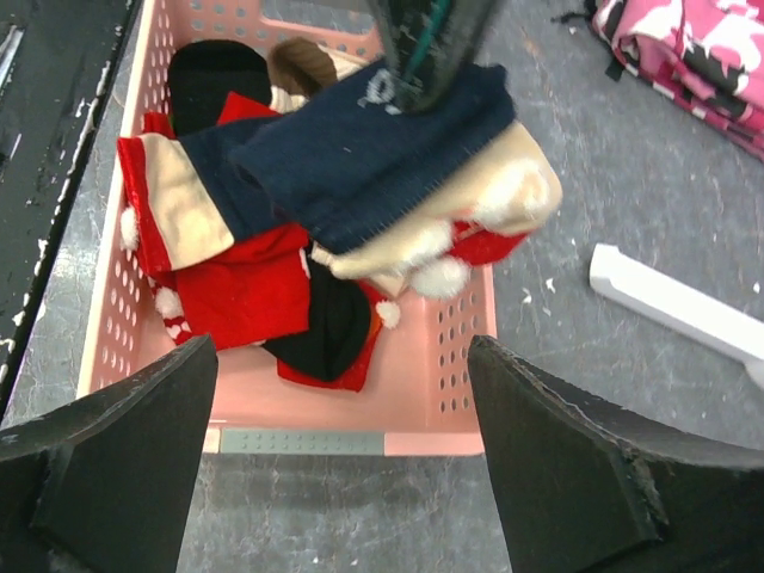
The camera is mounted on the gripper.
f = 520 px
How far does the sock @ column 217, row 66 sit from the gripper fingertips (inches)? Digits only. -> 11.4
